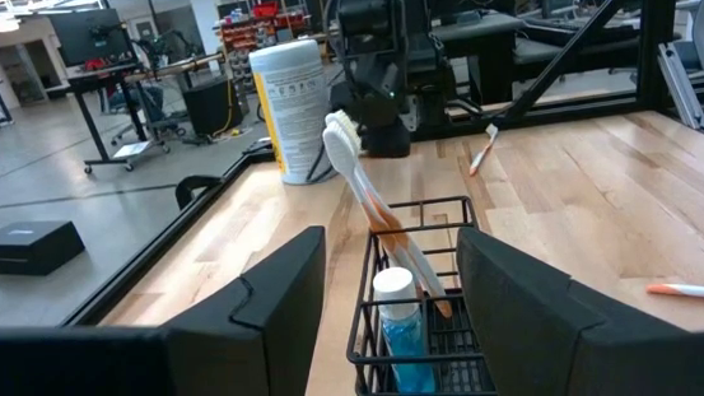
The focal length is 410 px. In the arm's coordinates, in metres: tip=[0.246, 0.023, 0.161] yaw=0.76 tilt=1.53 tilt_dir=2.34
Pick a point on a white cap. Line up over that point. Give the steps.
White cap: pixel (396, 312)
Going straight down, the gripper lands: below the picture
Error right in the picture ~ -0.004 m
Error up in the picture ~ 0.091 m
Picture right, in the arm's axes = (cos(yaw), sin(yaw)) = (cos(0.76), sin(0.76)) = (0.725, 0.689)
Picture up, in the arm's axes = (-sin(yaw), cos(yaw)) = (-0.689, 0.725)
Move = error right * picture right + error up * picture up = -0.004 * (0.725, 0.689) + 0.091 * (-0.689, 0.725) = (-0.066, 0.063) m
Goal = tip + move = (0.246, 0.023) + (-0.066, 0.063) = (0.180, 0.086) m
Distance to move = sqrt((-0.066)**2 + 0.063**2) = 0.091 m
Lined up to begin with (within 0.02 m)? 0.091 >= 0.02, so no
